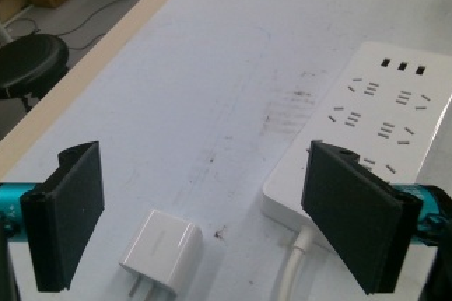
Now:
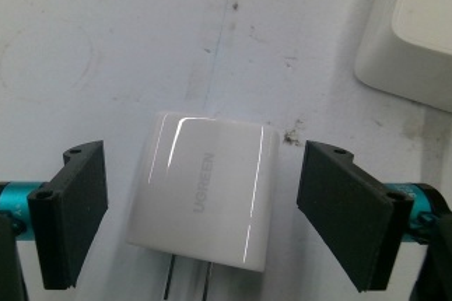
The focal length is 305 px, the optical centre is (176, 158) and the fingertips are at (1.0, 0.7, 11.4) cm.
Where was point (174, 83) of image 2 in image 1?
[168, 195]
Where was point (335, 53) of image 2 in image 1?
[255, 194]
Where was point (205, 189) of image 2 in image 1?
[157, 246]
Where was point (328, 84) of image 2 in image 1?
[246, 210]
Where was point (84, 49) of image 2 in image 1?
[131, 170]
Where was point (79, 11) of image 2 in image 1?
[134, 150]
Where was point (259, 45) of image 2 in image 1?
[217, 183]
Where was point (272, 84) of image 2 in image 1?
[217, 204]
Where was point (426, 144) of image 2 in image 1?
[287, 251]
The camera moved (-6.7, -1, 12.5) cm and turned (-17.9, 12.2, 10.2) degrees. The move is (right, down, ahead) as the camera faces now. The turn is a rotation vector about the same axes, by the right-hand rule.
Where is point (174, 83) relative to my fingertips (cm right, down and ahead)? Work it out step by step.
Same point in image 1: (168, 195)
Lens distortion: small
Without the rotation = (168, 195) rotated by (17.9, -12.2, -10.2) degrees = (99, 106)
Parallax in x = 99 − 174 = -75 px
Pixels from centre = 99 − 176 = -77 px
Depth = (focal length × move right − pixels from centre × move ahead) ÷ parallax = (305 × (-6.7) − (-77) × 12.5) ÷ (-75) = (-2043.5 − (-962.5)) ÷ (-75) = -1081 ÷ (-75) = 14.4 cm
Right of the camera = (x − centre x) × depth ÷ focal length = (174 − 176) × 14.4 ÷ 305 = -0.1 cm
Down from the camera = (y − centre y) × depth ÷ focal length = (83 − 158) × 14.4 ÷ 305 = -3.5 cm
From the fingertips = (right, down, depth) − fingertips = (-0.1, -3.5, 14.4) − (1.0, 0.7, 11.4) = (-1.1, -4.2, 3.0) cm
Between the fingers? no
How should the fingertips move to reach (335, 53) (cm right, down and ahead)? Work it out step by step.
Same point in image 1: (255, 194)
Lens distortion: small
Without the rotation = (255, 194) rotated by (17.9, -12.2, -10.2) degrees = (185, 90)
Parallax in x = 185 − 335 = -150 px
Pixels from centre = 185 − 176 = 9 px
Depth = (focal length × move right − pixels from centre × move ahead) ÷ parallax = (305 × (-6.7) − 9 × 12.5) ÷ (-150) = (-2043.5 − 112.5) ÷ (-150) = -2156 ÷ (-150) = 14.4 cm
Right of the camera = (x − centre x) × depth ÷ focal length = (335 − 176) × 14.4 ÷ 305 = 7.5 cm
Down from the camera = (y − centre y) × depth ÷ focal length = (53 − 158) × 14.4 ÷ 305 = -5.0 cm
From the fingertips = (right, down, depth) − fingertips = (7.5, -5.0, 14.4) − (1.0, 0.7, 11.4) = (6.5, -5.7, 3.0) cm
Between the fingers? no
